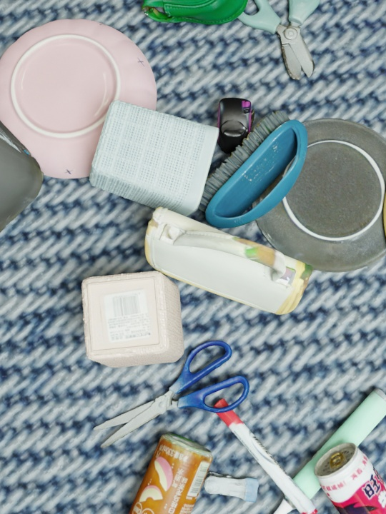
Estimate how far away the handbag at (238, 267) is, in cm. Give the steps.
Edge pixels: (145, 234), (303, 294)
Real size across the line of sight ≈ 16.3 cm
Size in pixels = √((303 - 145)² + (294 - 234)²) = 169 px
Focal length ≈ 660 px
Depth = focal length × real size / size in pixels = 660 × 16.3 / 169 = 63.7 cm
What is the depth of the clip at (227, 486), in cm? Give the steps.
Edge pixels: (204, 481), (257, 491)
Real size across the line of sight ≈ 5.6 cm
Size in pixels = √((257 - 204)² + (491 - 481)²) = 54 px
Depth = focal length × real size / size in pixels = 660 × 5.6 / 54 = 68.4 cm
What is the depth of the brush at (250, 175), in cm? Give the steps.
Edge pixels: (205, 217), (307, 144)
Real size across the line of sight ≈ 13.2 cm
Size in pixels = √((307 - 205)² + (217 - 144)²) = 125 px
Depth = focal length × real size / size in pixels = 660 × 13.2 / 125 = 69.7 cm
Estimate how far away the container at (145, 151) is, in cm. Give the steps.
Edge pixels: (97, 144), (208, 174)
Real size across the line of sight ≈ 11.9 cm
Size in pixels = √((208 - 97)² + (174 - 144)²) = 115 px
Depth = focal length × real size / size in pixels = 660 × 11.9 / 115 = 68.3 cm
